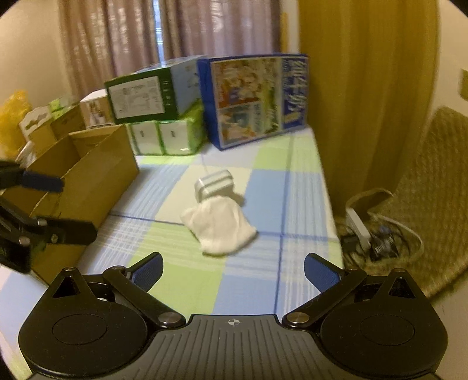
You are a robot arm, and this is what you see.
For the white cloth, the width is 3.0 inches.
In camera coordinates, the cardboard box seen at (95, 162) has a depth of 13.2 inches.
The white cloth lies at roughly 12.0 inches from the camera.
